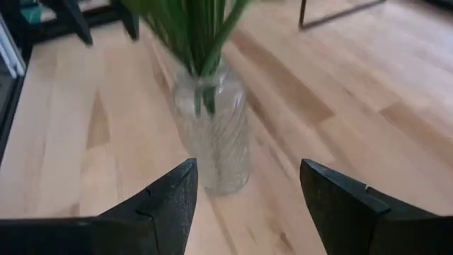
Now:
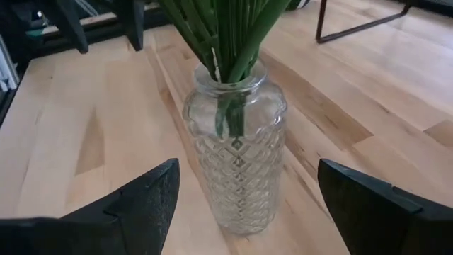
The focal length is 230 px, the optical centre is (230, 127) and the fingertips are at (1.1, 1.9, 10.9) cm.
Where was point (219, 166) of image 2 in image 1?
[199, 140]
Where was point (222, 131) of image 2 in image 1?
[200, 113]
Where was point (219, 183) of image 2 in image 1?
[199, 152]
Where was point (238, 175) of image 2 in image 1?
[214, 146]
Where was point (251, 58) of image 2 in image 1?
[216, 59]
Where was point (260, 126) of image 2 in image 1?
[226, 109]
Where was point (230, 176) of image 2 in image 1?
[208, 146]
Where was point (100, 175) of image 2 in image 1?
[107, 150]
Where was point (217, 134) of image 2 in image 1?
[196, 116]
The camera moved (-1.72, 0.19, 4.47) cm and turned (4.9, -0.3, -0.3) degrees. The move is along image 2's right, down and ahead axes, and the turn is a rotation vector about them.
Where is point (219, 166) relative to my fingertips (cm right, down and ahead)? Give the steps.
In image 1: (199, 140)
Lens distortion: small
Corrected for the turn = (199, 140) rotated by (-4.9, 0.3, 0.3) degrees = (200, 160)
Parallax in x = 200 − 219 = -19 px
Pixels from centre = 200 − 230 = -30 px
Depth = (focal length × move right − pixels from centre × move ahead) / parallax = (230 × (-1.72) − (-30) × 4.47) / (-19) = (-395.6 − (-134.1)) / (-19) = -261.5 / (-19) = 13.8 cm
Right of the camera = (x − centre x) × depth / focal length = (219 − 230) × 13.8 / 230 = -0.7 cm
Down from the camera = (y − centre y) × depth / focal length = (166 − 127) × 13.8 / 230 = 2.3 cm
Offset = (right, down, depth) − fingertips = (-0.7, 2.3, 13.8) − (1.1, 1.9, 10.9) = (-1.8, 0.4, 2.9) cm
Would closing now pinch that exact spot? no
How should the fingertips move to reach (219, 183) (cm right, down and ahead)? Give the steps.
In image 1: (199, 152)
Lens distortion: small
Corrected for the turn = (199, 152) rotated by (-4.9, 0.3, 0.3) degrees = (200, 172)
Parallax in x = 200 − 219 = -19 px
Pixels from centre = 200 − 230 = -30 px
Depth = (focal length × move right − pixels from centre × move ahead) / parallax = (230 × (-1.72) − (-30) × 4.47) / (-19) = (-395.6 − (-134.1)) / (-19) = -261.5 / (-19) = 13.8 cm
Right of the camera = (x − centre x) × depth / focal length = (219 − 230) × 13.8 / 230 = -0.7 cm
Down from the camera = (y − centre y) × depth / focal length = (183 − 127) × 13.8 / 230 = 3.4 cm
Offset = (right, down, depth) − fingertips = (-0.7, 3.4, 13.8) − (1.1, 1.9, 10.9) = (-1.8, 1.5, 2.9) cm
Would closing now pinch that exact spot? no
